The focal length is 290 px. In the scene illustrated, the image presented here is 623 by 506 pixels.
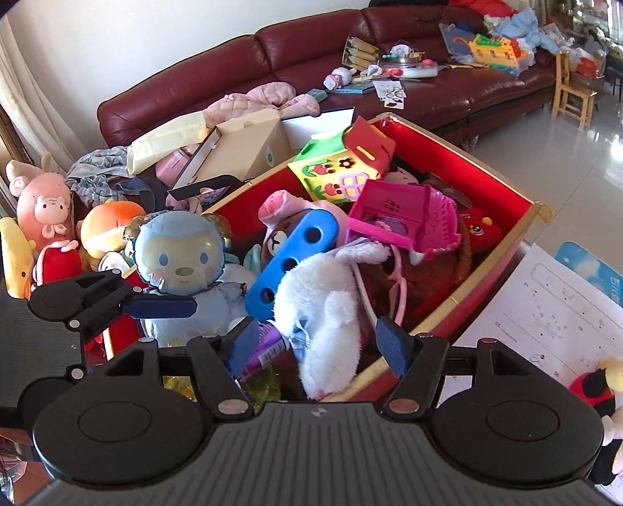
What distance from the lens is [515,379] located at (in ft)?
0.19

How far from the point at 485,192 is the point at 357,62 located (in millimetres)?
1455

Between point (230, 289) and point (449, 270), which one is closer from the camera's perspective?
point (449, 270)

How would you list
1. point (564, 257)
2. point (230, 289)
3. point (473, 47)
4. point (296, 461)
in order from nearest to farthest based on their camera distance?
point (296, 461)
point (230, 289)
point (564, 257)
point (473, 47)

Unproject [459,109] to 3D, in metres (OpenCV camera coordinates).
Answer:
(0.697, -0.715, 1.211)

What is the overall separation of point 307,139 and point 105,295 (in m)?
0.79

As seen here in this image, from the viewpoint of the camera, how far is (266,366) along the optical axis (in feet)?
0.82

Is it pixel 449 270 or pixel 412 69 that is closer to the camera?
pixel 449 270

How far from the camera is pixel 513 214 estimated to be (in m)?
0.30

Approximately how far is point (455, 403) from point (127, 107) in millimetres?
1616

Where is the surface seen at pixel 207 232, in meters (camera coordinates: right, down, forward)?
(-0.122, -0.022, 0.298)

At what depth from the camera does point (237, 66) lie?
49.25 inches

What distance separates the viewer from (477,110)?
4.230 ft

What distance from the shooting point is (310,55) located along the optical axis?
4.499 feet

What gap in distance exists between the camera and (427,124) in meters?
1.17

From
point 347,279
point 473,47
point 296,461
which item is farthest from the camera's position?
point 473,47

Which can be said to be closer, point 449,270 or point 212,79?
point 449,270

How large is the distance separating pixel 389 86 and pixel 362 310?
129.2cm

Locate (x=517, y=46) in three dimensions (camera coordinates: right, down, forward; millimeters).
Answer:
(1282, -1344, 1193)

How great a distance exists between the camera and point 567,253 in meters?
0.42

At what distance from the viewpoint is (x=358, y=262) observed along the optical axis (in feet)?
0.84

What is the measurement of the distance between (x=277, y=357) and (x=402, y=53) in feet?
5.85

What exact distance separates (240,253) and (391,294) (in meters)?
0.23
